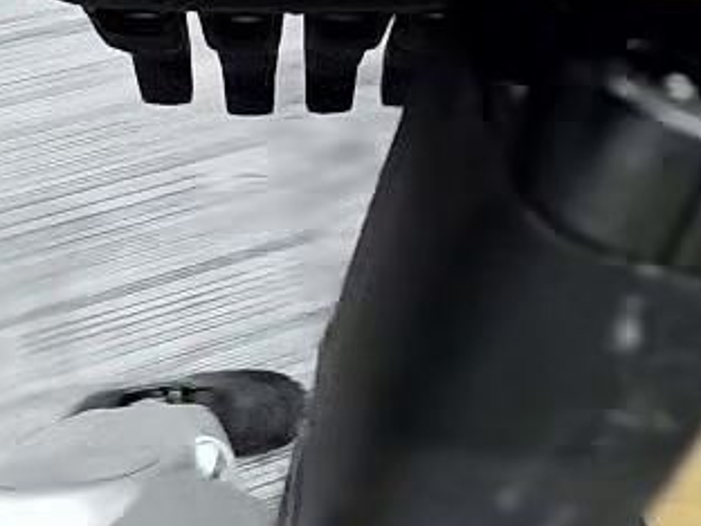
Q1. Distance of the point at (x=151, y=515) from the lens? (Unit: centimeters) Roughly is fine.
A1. 19 cm.

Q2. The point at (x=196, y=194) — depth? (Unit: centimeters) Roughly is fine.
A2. 61 cm.

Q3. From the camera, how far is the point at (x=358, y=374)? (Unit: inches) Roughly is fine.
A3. 3 in.

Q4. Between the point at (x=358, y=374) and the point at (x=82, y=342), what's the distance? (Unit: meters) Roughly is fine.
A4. 0.55 m.

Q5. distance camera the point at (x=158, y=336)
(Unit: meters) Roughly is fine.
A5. 0.58 m.

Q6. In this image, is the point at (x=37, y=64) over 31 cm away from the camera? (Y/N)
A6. Y.

